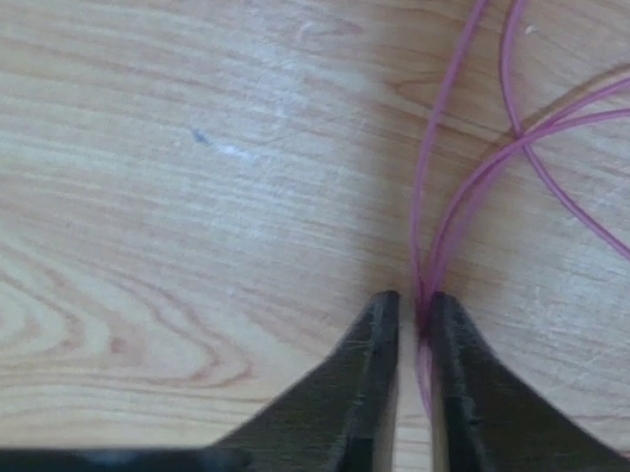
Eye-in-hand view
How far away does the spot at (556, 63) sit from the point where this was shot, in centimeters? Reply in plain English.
Approximately 12.6 centimeters.
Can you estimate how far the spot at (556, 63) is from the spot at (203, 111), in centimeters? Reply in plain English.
It's about 6.2 centimeters.
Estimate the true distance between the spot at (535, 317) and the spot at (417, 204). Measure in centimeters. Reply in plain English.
About 3.4 centimeters apart.
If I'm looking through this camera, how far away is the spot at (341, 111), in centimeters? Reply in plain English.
Roughly 13.6 centimeters from the viewpoint.
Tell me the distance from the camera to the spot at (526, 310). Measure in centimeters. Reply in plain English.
It's about 14.8 centimeters away.
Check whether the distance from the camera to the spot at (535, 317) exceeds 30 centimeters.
no
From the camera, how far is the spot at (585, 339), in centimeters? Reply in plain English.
The spot at (585, 339) sits about 14.9 centimeters away.
